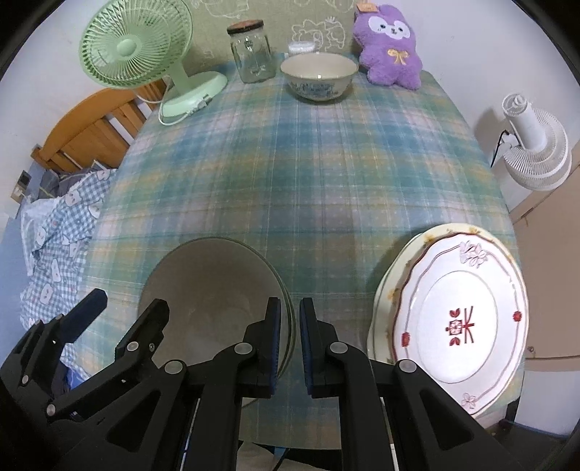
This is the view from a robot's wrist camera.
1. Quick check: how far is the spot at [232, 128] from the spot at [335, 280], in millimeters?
It comes to 290mm.
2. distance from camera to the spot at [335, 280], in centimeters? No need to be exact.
22cm from the camera.
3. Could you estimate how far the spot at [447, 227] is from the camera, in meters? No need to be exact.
About 0.18m from the camera.
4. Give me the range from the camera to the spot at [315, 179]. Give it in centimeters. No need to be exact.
The spot at [315, 179] sits about 27cm away.
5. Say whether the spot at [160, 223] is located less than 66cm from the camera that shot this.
yes
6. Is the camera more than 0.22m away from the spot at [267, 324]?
no
